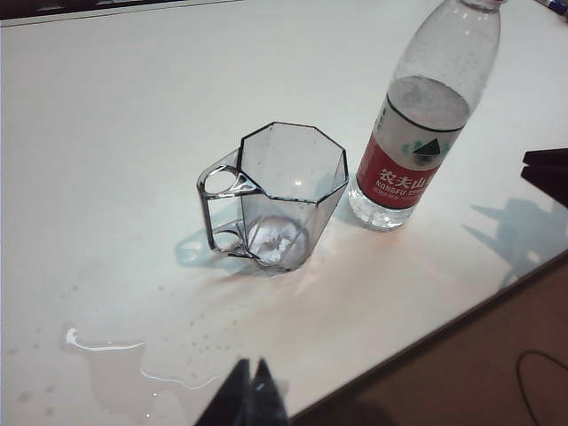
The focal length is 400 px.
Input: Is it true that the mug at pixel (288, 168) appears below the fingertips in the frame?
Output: No.
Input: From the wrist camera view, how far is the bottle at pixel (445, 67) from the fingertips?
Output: 23.6 cm.
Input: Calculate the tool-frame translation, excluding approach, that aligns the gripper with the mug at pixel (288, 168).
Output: 0.5 cm right, then 4.4 cm down.
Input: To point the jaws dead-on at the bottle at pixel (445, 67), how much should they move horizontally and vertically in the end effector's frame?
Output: 10.5 cm right, then 3.6 cm up.
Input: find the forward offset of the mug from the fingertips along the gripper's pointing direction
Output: 23.4 cm.
